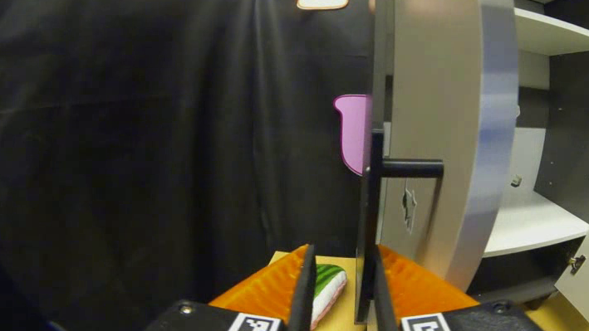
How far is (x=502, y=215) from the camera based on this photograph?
1.517 feet

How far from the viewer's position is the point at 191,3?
0.479 metres

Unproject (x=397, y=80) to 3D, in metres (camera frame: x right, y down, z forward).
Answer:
(0.108, -0.103, 0.253)

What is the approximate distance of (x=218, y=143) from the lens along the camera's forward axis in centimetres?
74.4

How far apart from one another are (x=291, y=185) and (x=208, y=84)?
46.8cm

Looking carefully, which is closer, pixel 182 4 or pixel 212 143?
pixel 182 4

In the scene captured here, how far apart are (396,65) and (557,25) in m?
0.296

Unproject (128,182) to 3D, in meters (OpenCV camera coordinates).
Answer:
(-0.319, 0.047, 0.435)

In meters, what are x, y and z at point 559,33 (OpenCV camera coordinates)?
(0.439, -0.241, 0.219)

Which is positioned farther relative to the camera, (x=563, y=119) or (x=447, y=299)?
(x=563, y=119)

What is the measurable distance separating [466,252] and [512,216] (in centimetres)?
55.4

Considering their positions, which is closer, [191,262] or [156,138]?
[156,138]

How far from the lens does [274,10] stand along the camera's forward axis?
72.2 centimetres

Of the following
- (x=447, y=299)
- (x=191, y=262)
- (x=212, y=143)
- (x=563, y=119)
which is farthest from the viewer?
(x=212, y=143)

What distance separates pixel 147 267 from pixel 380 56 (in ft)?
2.039

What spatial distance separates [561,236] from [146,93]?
88.0cm

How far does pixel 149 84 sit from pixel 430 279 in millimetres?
543

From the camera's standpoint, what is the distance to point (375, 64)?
0.888 ft

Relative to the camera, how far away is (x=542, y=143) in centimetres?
46.1

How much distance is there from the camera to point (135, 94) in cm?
42.0

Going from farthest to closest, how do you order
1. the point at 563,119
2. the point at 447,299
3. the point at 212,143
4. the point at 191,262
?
the point at 212,143 > the point at 191,262 > the point at 563,119 > the point at 447,299

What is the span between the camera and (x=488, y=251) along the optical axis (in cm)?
36.5

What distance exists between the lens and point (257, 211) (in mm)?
942
